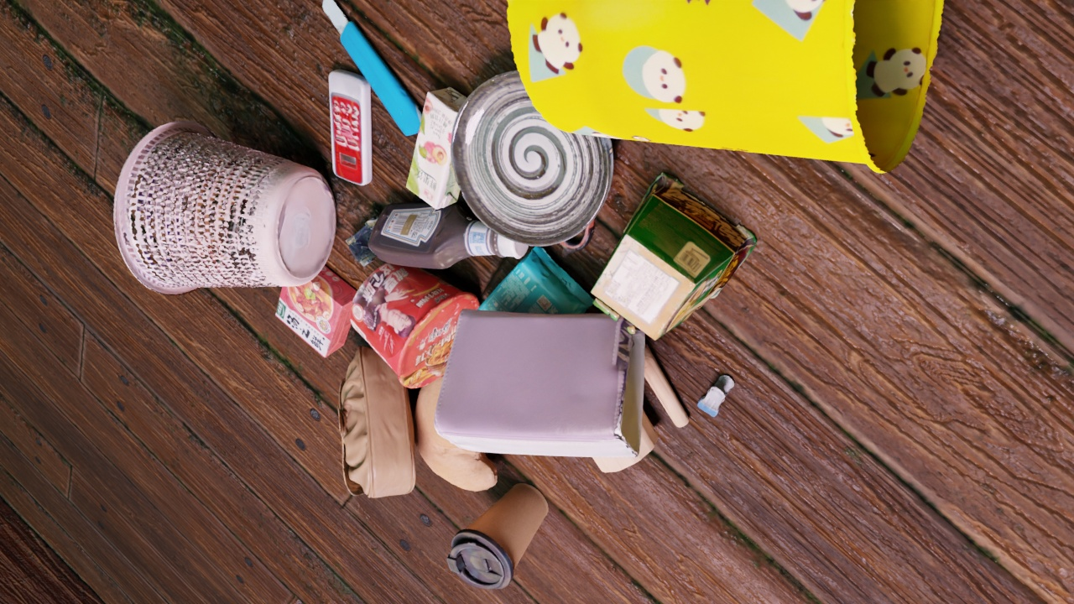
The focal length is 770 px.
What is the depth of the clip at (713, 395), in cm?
82.9
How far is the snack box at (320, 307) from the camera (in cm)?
109.7
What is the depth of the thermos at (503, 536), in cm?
102.6
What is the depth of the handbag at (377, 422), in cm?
103.9
